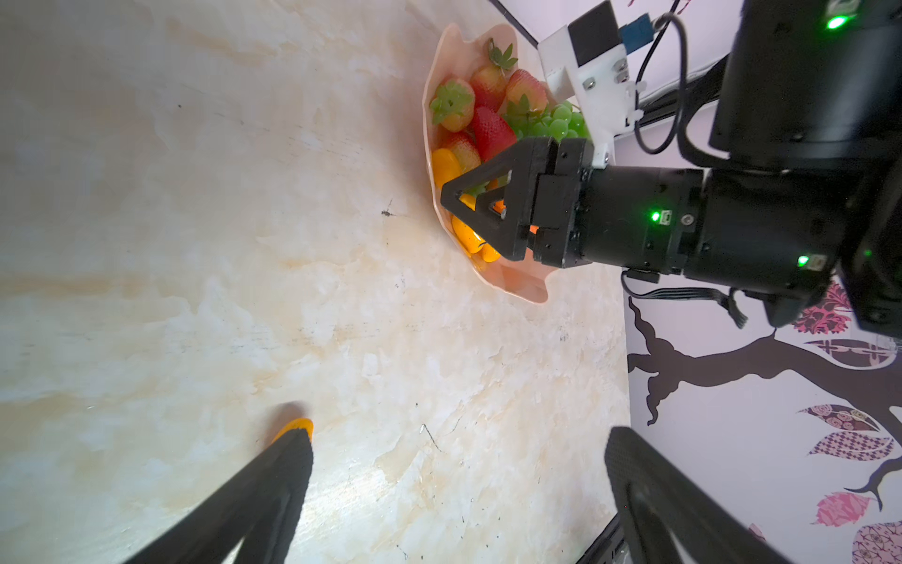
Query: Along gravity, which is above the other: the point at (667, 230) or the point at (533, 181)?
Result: The point at (667, 230)
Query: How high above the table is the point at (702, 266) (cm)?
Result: About 20.3 centimeters
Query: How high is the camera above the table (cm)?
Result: About 22.9 centimeters
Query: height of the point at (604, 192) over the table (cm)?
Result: About 16.5 centimeters
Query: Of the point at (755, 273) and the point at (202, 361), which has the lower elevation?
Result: The point at (202, 361)
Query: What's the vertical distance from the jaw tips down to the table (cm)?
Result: About 15.7 centimeters
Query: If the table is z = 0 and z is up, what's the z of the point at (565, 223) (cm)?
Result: About 15.2 centimeters
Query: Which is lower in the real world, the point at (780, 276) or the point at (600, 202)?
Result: The point at (600, 202)
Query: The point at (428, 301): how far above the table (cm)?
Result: About 0.0 centimeters
